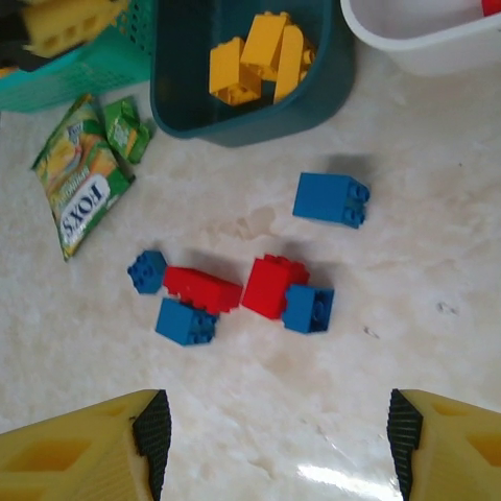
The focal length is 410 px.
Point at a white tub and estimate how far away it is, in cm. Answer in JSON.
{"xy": [434, 37], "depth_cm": 21.2}
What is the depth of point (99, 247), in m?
0.464
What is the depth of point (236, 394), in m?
0.339
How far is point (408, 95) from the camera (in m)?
0.284
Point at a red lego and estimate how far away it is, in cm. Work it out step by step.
Position in the image: (273, 273)
Endpoints: (266, 316), (285, 258)
Size in pixels = √((285 − 266)² + (316 − 258)²) = 61 px
Real size ≈ 4.4 cm
Depth = focal length × real size / size in pixels = 410 × 4.4 / 61 = 29.6 cm
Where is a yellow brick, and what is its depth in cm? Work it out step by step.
Position in the image: (234, 84)
Endpoints: (217, 47), (243, 102)
Size in pixels = √((243 − 217)² + (102 − 47)²) = 61 px
Real size ≈ 4.9 cm
Depth = focal length × real size / size in pixels = 410 × 4.9 / 61 = 32.9 cm
